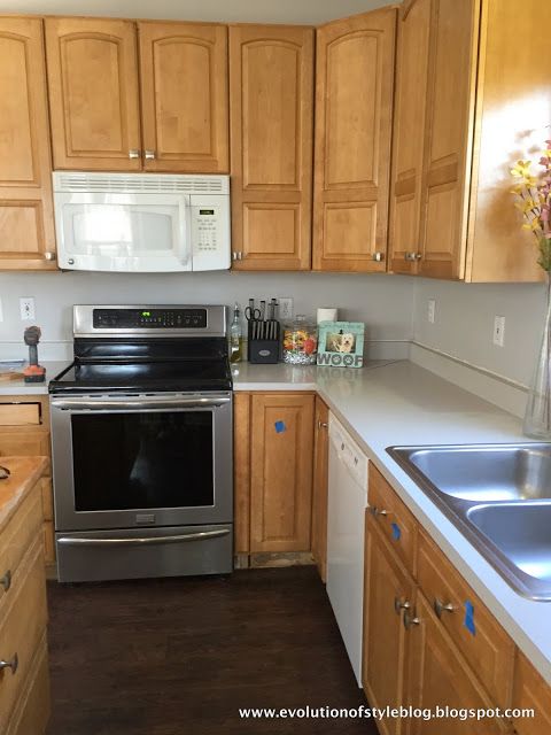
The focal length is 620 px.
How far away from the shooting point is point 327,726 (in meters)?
1.92

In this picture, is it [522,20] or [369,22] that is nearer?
[522,20]

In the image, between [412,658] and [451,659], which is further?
[412,658]

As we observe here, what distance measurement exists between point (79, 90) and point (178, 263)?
0.81 m

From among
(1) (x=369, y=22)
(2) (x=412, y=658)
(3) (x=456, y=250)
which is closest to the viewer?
(2) (x=412, y=658)

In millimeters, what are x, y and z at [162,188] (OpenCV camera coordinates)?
(-484, -764, 2666)

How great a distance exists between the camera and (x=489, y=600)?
1.02 m

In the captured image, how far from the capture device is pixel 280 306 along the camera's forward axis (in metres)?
3.20

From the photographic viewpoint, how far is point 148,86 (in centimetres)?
261

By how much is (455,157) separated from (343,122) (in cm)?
98

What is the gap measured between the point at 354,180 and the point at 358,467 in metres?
1.35

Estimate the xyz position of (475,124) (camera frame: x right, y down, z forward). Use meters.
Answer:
(0.54, -0.66, 1.69)

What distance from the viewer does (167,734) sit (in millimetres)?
1874

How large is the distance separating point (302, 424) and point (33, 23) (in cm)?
198

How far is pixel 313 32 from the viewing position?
2.65 metres

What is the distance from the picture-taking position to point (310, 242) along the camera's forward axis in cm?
282

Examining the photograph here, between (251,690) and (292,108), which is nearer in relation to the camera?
(251,690)

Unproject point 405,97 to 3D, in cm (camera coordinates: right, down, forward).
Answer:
(50, -104, 239)

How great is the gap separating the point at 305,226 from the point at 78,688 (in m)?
2.01

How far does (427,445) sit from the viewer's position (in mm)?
1729

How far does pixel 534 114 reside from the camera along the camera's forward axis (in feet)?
5.49

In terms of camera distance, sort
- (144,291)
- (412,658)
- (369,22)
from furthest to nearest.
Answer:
(144,291) → (369,22) → (412,658)

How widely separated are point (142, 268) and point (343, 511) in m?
1.35
